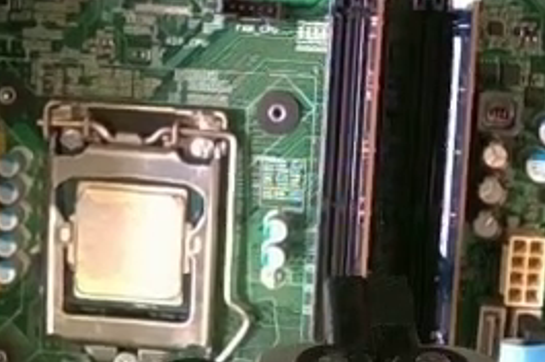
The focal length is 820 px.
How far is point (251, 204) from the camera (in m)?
0.223
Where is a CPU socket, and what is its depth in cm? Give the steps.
Position in the image: (144, 177)
Edges: (131, 347), (142, 108)
Size in the image = sqrt((142 - 131)**2 + (347 - 108)**2) = 239 px
Actual size ~ 6.6 cm
Distance from the camera = focal length * actual size / size in the image = 820 * 6.6 / 239 = 22.6 cm
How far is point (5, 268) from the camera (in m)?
0.220
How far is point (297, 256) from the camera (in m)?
0.223
